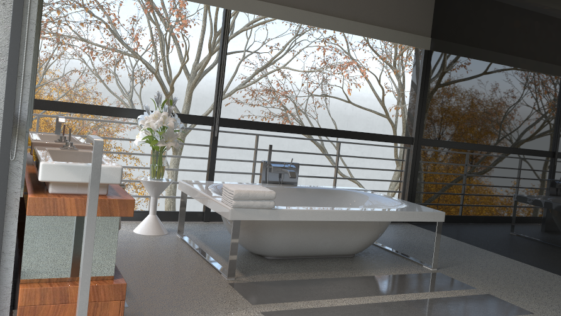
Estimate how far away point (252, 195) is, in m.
3.96
